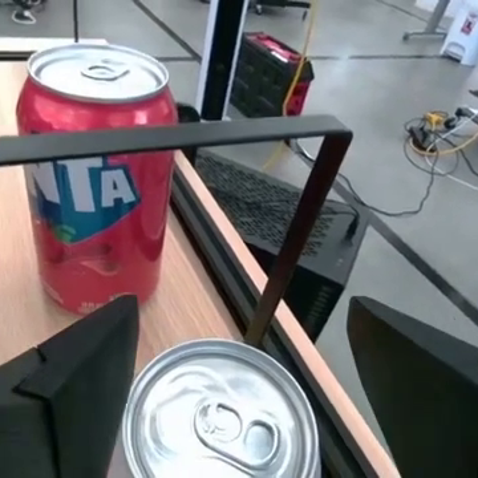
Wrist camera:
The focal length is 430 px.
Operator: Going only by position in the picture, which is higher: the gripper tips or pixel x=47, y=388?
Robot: the gripper tips
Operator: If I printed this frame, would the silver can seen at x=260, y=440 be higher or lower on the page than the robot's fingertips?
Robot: lower
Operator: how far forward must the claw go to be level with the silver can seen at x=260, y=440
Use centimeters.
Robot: 2.8
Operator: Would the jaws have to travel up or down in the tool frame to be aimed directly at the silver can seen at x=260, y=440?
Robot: down
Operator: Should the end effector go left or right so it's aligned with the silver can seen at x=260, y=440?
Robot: right
